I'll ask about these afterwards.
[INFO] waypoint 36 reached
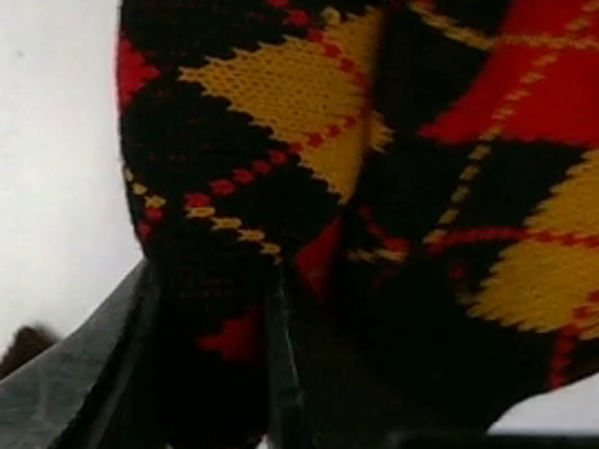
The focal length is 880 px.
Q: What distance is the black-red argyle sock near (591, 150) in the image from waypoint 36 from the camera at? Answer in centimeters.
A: 14.4 centimetres
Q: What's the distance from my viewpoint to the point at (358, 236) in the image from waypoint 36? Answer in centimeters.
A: 14.5 centimetres
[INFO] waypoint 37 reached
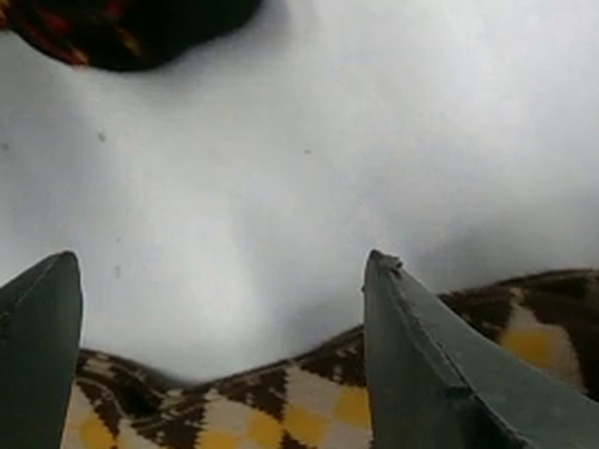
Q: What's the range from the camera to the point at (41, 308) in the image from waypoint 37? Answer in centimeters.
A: 12.1 centimetres
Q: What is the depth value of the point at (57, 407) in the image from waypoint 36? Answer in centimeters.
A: 8.5 centimetres
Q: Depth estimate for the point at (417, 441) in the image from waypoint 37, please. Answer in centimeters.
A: 10.2 centimetres
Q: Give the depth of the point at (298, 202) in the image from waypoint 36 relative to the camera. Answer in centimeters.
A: 13.0 centimetres
